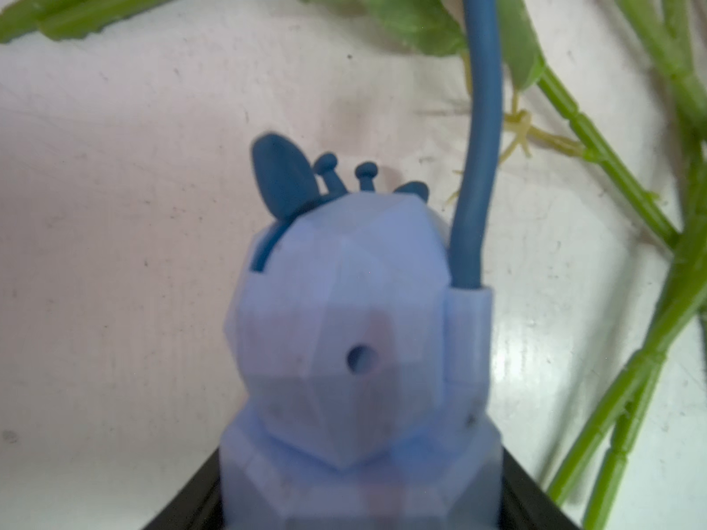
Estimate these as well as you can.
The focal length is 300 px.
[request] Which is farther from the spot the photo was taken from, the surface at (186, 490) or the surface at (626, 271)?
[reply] surface at (626, 271)
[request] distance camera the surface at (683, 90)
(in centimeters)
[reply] 8.7
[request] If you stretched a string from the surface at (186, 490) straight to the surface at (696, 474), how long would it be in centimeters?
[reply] 16.8
